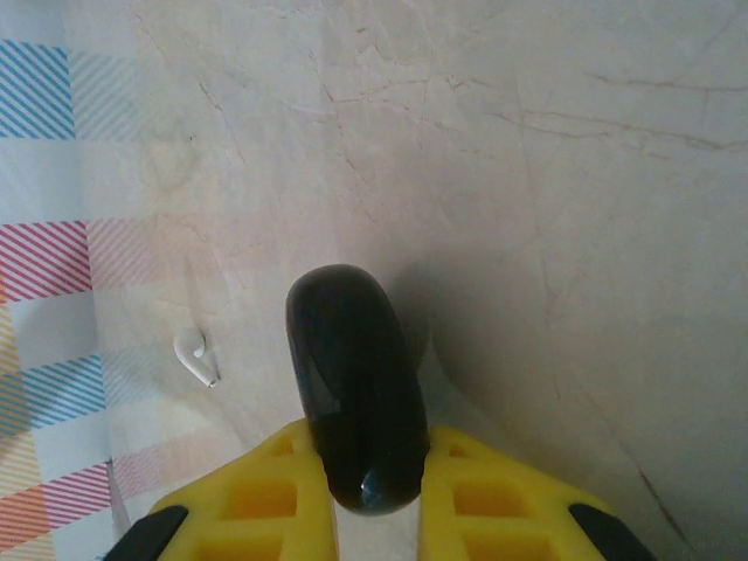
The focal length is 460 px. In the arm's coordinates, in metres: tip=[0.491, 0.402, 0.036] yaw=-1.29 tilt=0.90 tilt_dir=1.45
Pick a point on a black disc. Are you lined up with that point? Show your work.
Black disc: pixel (348, 374)
Going straight down, the gripper lands at: (437, 427)
Gap right in the picture ≈ 0.007 m (measured in the arm's xy plane; from this camera angle, the point appears left of the landing spot)
Gap up in the picture ≈ 0.022 m
Picture right, in the arm's axes = (cos(yaw), sin(yaw)) = (cos(-1.29), sin(-1.29)) = (0.277, -0.961)
Picture up, in the arm's axes = (-sin(yaw), cos(yaw)) = (0.961, 0.277)
Move = gap right × picture right + gap up × picture up = 0.007 × (0.277, -0.961) + 0.022 × (0.961, 0.277) = (0.023, -0.001) m
New position = tip + move = (0.491, 0.402) + (0.023, -0.001) = (0.514, 0.401) m
Length of the move = √(0.023² + (-0.001)²) = 0.023 m
Lined up (within 0.02 m)? 0.023 ≥ 0.02, so no
